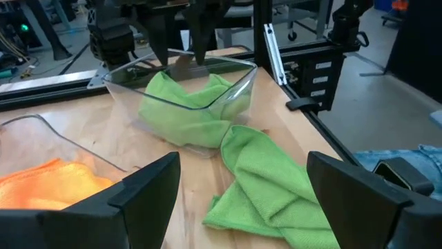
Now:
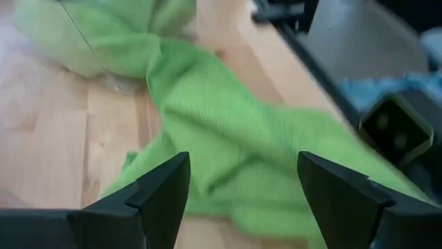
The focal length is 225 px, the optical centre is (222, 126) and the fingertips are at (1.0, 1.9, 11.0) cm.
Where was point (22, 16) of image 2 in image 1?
[144, 109]
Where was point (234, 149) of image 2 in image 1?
[285, 193]
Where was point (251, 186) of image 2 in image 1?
[297, 216]
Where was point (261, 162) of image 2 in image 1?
[303, 201]
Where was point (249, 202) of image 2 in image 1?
[296, 227]
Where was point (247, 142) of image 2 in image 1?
[292, 189]
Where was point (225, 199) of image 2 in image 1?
[282, 226]
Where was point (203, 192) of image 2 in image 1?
[267, 222]
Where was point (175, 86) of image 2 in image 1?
[240, 153]
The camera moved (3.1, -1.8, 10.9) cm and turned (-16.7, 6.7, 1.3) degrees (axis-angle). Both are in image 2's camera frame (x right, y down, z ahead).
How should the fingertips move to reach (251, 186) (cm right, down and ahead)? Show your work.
Same point in image 1: (297, 216)
Lens distortion: small
With the camera's turn undone = (297, 216) rotated by (16.7, -6.7, -1.3) degrees = (266, 143)
Disparity in y = 143 − 186 = -43 px
Pixels from centre = 143 − 126 = 17 px
Depth = (focal length × move down − pixels from centre × move ahead) ÷ disparity = (225 × (-1.8) − 17 × 10.9) ÷ (-43) = (-405 − 185.3) ÷ (-43) = -590.3 ÷ (-43) = 13.7 cm
Right of the camera = (x − centre x) × depth ÷ focal length = (251 − 222) × 13.7 ÷ 225 = 1.8 cm
Down from the camera = (y − centre y) × depth ÷ focal length = (186 − 126) × 13.7 ÷ 225 = 3.7 cm
Offset = (right, down, depth) − fingertips = (1.8, 3.7, 13.7) − (1.0, 1.9, 11.0) = (0.8, 1.8, 2.7) cm
Between the fingers? no
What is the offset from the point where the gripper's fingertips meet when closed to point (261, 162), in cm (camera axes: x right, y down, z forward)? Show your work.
Same point in image 1: (303, 201)
Lens distortion: small
With the camera's turn undone = (303, 201) rotated by (16.7, -6.7, -1.3) degrees = (272, 130)
Disparity in y = 130 − 162 = -32 px
Pixels from centre = 130 − 126 = 4 px
Depth = (focal length × move down − pixels from centre × move ahead) ÷ disparity = (225 × (-1.8) − 4 × 10.9) ÷ (-32) = (-405 − 43.6) ÷ (-32) = -448.6 ÷ (-32) = 14.0 cm
Right of the camera = (x − centre x) × depth ÷ focal length = (261 − 222) × 14.0 ÷ 225 = 2.4 cm
Down from the camera = (y − centre y) × depth ÷ focal length = (162 − 126) × 14.0 ÷ 225 = 2.2 cm
Offset = (right, down, depth) − fingertips = (2.4, 2.2, 14.0) − (1.0, 1.9, 11.0) = (1.4, 0.3, 3.0) cm
Between the fingers? no
